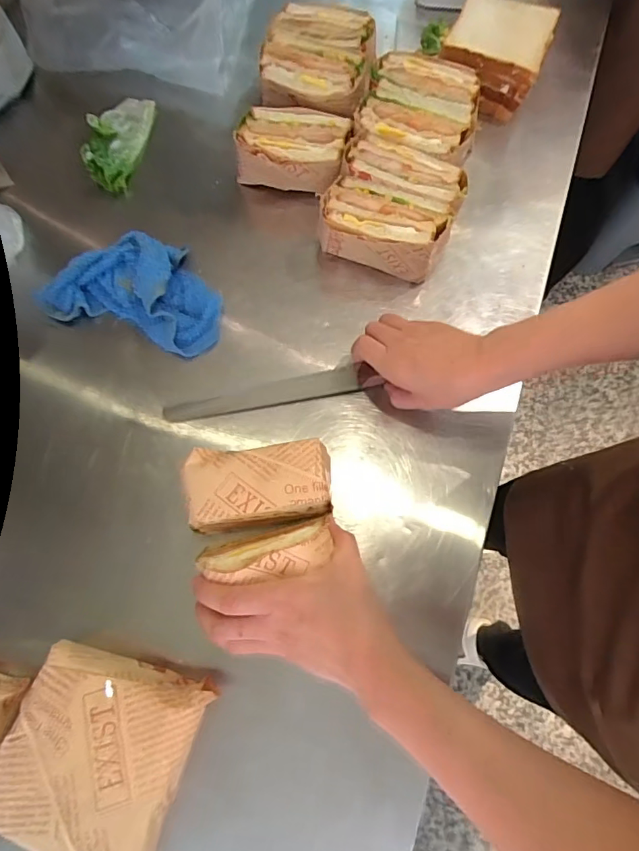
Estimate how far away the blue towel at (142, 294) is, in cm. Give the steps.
Opposite edges: (43, 288), (219, 338)
Actual span ≈ 19.7 cm
Span in pixels = √((219 - 43)² + (338 - 288)²) = 183 px
Focal length ≈ 480 px
Depth = focal length · actual span / span in pixels = 480 · 19.7 / 183 = 51.7 cm
